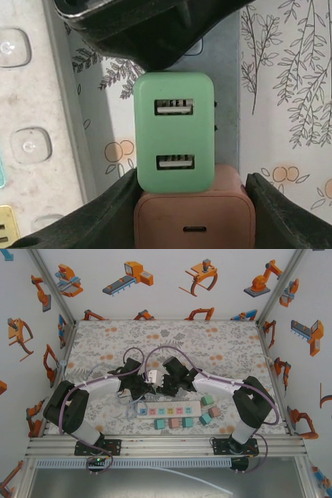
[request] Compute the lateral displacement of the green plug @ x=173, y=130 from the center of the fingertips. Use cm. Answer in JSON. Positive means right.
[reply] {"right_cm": -0.7}
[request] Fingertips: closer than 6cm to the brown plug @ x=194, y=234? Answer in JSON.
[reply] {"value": true}
